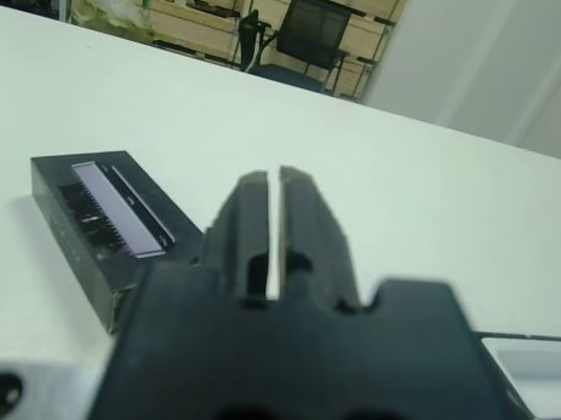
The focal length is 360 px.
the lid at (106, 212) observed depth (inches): 6.7
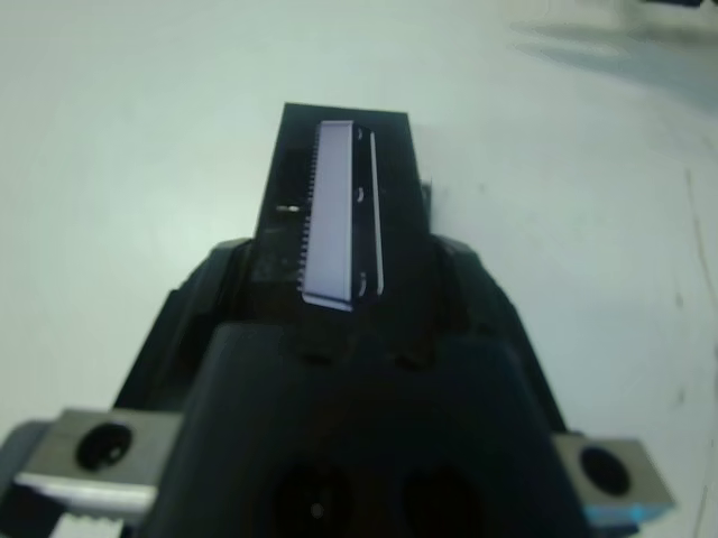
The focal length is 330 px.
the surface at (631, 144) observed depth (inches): 7.4
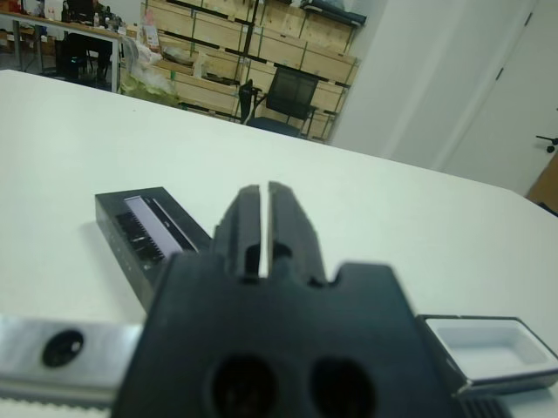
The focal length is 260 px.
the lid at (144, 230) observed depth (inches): 6.8
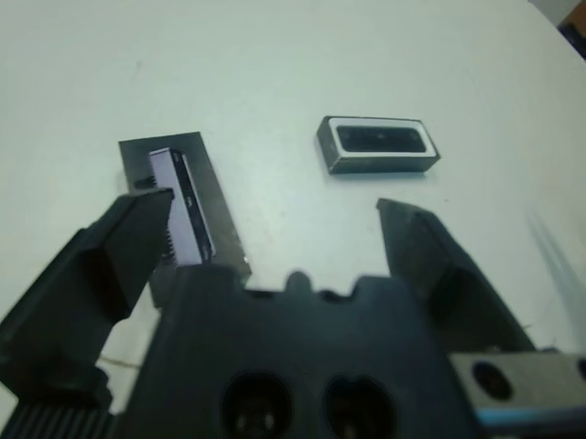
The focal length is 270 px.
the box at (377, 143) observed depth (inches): 9.3
